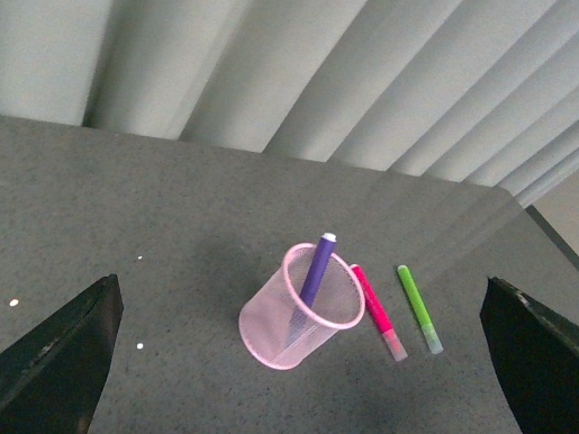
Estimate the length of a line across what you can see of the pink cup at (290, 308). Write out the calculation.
Actual size ≈ 12.4 cm
Endpoints: (244, 341), (349, 268)
Apparent size = sqrt((349 - 244)^2 + (341 - 268)^2) = 128 px
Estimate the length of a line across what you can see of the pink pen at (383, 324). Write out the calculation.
Actual size ≈ 12.9 cm
Endpoints: (353, 264), (401, 359)
Apparent size = sqrt((401 - 353)^2 + (359 - 264)^2) = 106 px
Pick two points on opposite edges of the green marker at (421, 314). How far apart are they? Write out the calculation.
Actual size ≈ 13.1 cm
Endpoints: (400, 265), (438, 353)
Apparent size = sqrt((438 - 400)^2 + (353 - 265)^2) = 96 px
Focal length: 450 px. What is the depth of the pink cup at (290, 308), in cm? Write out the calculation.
Distance = focal length * actual size / apparent size = 450 * 12.4 / 128 = 43.6 cm
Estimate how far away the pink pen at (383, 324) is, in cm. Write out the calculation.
Distance = focal length * actual size / apparent size = 450 * 12.9 / 106 = 54.8 cm
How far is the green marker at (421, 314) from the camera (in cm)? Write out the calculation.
Distance = focal length * actual size / apparent size = 450 * 13.1 / 96 = 61.4 cm
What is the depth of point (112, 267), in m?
0.418
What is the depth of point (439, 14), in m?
0.580
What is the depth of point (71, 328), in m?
0.078
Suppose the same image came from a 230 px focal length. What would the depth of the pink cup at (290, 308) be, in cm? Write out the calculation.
Distance = focal length * actual size / apparent size = 230 * 12.4 / 128 = 22.3 cm
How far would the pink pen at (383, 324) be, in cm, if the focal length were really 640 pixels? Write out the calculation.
Distance = focal length * actual size / apparent size = 640 * 12.9 / 106 = 77.9 cm
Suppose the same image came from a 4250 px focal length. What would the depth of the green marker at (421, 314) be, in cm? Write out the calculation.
Distance = focal length * actual size / apparent size = 4250 * 13.1 / 96 = 579.9 cm
